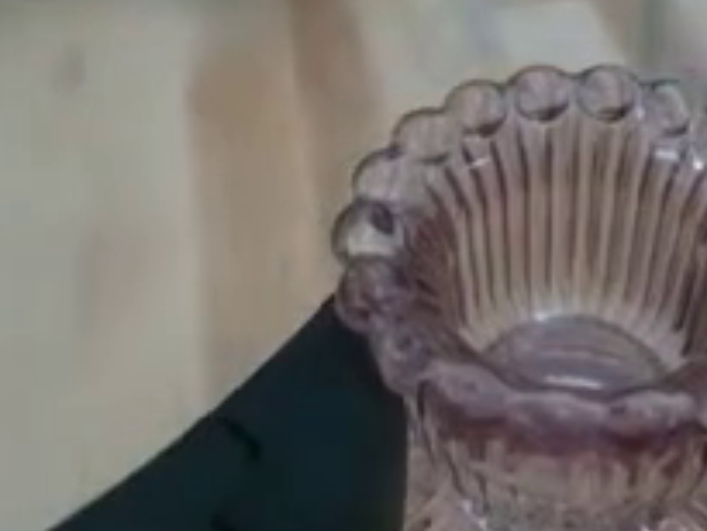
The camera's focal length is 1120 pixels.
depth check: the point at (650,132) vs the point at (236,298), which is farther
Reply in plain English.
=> That's the point at (236,298).
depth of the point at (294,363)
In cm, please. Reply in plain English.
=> The camera is 8.6 centimetres from the point at (294,363).
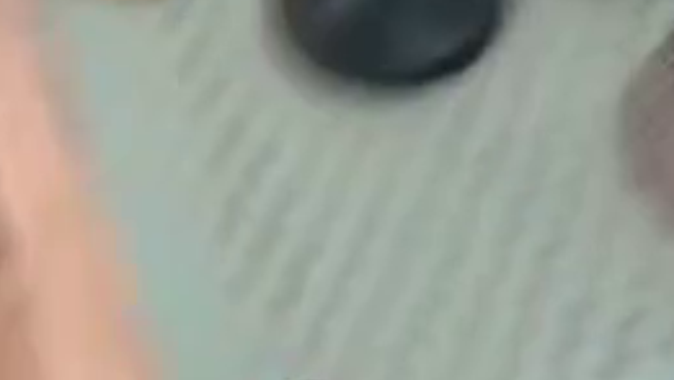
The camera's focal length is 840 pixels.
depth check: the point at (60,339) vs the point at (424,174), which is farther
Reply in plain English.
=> That's the point at (60,339).
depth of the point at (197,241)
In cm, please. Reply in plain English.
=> The camera is 21.9 centimetres from the point at (197,241).
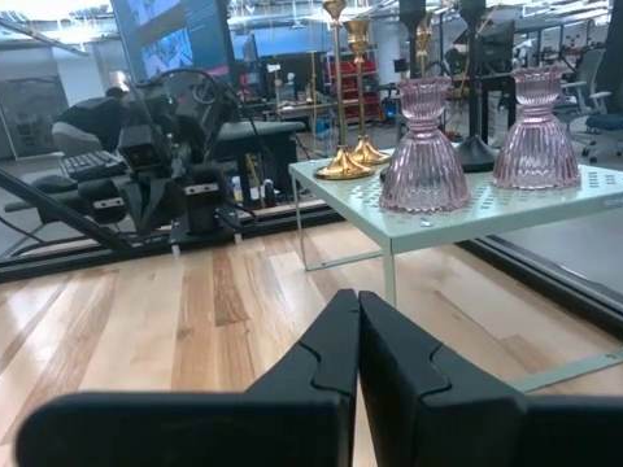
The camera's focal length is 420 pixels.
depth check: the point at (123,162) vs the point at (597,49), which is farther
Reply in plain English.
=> That's the point at (597,49).
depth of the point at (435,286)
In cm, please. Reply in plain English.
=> The camera is 51.8 centimetres from the point at (435,286).
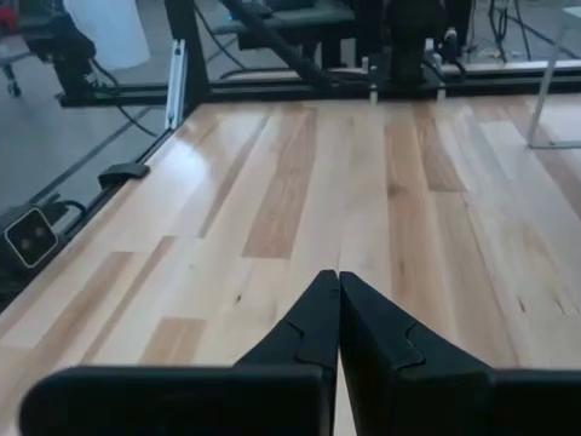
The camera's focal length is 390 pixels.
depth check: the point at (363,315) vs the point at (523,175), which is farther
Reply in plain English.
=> That's the point at (523,175).
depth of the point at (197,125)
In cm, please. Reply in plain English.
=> The camera is 62.6 centimetres from the point at (197,125).
